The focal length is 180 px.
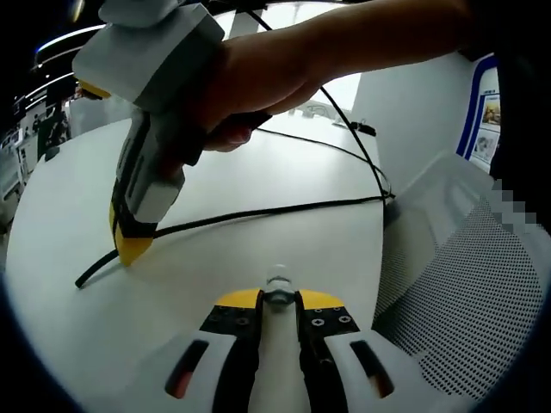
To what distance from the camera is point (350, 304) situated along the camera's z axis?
134 millimetres

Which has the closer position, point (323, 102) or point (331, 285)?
point (331, 285)

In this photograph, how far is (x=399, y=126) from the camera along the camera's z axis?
180.0 centimetres

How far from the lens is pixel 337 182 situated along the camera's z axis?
0.336m

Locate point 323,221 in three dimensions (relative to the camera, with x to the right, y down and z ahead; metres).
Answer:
(0.056, 0.016, 0.225)

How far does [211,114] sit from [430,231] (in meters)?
0.315

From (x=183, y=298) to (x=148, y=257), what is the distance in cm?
5.5

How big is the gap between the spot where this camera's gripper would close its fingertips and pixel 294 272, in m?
0.041

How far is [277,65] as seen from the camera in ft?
0.215

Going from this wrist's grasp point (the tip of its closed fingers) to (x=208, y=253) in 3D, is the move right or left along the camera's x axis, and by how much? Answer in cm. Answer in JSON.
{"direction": "left", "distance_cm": 6.6}

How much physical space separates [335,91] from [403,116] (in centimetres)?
100.3

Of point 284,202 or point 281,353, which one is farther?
point 284,202

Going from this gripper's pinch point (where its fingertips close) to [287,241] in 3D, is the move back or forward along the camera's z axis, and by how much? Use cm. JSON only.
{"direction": "forward", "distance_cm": 7.0}

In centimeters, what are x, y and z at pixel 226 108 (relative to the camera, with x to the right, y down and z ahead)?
(-2.5, -4.8, 7.6)

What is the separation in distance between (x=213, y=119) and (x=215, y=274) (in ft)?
0.381

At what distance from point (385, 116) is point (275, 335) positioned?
2568mm

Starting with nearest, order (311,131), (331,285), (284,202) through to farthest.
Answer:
(331,285) → (284,202) → (311,131)

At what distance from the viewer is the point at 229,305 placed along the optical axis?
0.083 metres

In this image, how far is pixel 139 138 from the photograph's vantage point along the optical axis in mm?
86

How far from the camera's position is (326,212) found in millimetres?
242

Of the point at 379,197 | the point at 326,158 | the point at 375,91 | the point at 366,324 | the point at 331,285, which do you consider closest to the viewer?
the point at 366,324

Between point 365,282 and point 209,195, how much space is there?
0.208 metres

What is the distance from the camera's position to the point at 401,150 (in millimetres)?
1932

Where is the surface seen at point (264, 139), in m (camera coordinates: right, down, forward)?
(-0.039, -0.196, 0.489)

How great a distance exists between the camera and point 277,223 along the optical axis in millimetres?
206

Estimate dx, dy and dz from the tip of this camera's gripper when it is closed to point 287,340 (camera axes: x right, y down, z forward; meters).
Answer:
(0.003, 0.033, -0.012)
